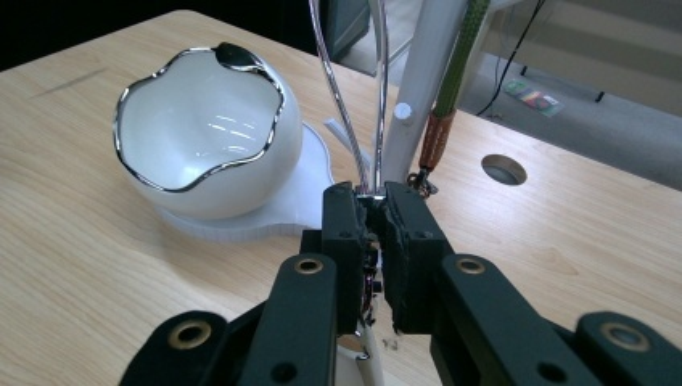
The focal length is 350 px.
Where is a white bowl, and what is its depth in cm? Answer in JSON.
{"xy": [209, 132], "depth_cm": 30.2}
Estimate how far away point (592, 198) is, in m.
0.36
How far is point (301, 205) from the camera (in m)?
0.30
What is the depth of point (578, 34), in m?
1.15
